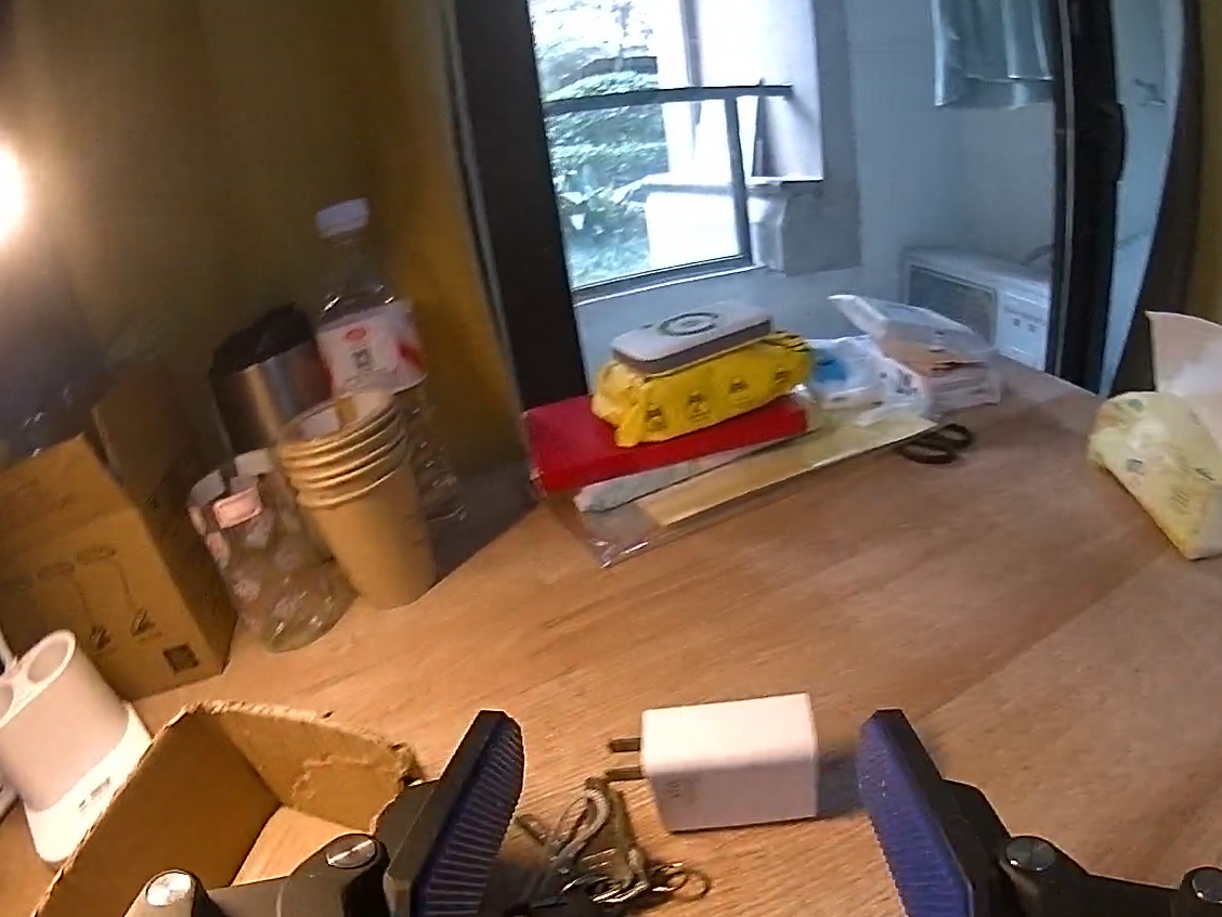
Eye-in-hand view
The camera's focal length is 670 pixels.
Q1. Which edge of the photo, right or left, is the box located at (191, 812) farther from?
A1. right

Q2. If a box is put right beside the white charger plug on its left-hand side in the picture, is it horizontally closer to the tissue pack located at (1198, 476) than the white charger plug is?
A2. no

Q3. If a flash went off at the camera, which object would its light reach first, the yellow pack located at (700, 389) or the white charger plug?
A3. the white charger plug

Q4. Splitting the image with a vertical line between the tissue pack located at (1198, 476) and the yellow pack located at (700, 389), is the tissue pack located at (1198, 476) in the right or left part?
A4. right

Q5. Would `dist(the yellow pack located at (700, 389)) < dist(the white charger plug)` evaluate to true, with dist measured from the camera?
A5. no

